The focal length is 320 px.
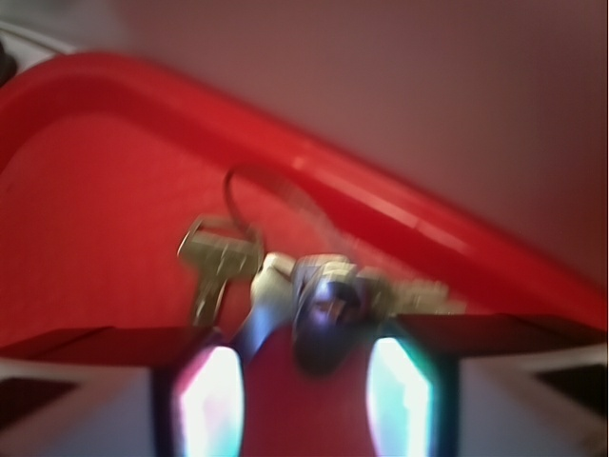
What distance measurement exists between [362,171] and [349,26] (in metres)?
0.076

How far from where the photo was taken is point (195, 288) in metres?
0.103

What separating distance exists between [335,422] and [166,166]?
0.103 metres

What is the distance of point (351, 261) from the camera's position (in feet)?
0.337

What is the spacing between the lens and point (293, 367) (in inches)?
3.78

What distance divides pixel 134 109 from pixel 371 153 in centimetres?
8.9

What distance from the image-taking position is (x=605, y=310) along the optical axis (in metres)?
0.084

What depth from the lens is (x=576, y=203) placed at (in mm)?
107

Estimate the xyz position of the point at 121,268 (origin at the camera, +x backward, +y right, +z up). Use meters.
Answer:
(-0.105, -0.058, -0.012)

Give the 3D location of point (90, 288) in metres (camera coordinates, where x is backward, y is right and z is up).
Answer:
(-0.104, -0.068, -0.019)

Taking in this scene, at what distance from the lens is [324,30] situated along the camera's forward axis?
128 millimetres

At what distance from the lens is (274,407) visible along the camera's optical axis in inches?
3.69

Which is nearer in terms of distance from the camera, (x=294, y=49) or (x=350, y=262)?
(x=350, y=262)

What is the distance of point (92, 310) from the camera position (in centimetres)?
10.2

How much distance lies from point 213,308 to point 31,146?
0.101 metres

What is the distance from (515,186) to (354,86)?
71 mm

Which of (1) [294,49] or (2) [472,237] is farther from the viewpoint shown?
(1) [294,49]

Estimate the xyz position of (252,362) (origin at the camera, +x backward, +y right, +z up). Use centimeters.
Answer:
(-9.7, -1.1, -4.0)

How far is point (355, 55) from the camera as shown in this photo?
125mm

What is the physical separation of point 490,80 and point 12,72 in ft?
0.723

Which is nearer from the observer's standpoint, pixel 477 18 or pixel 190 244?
pixel 190 244
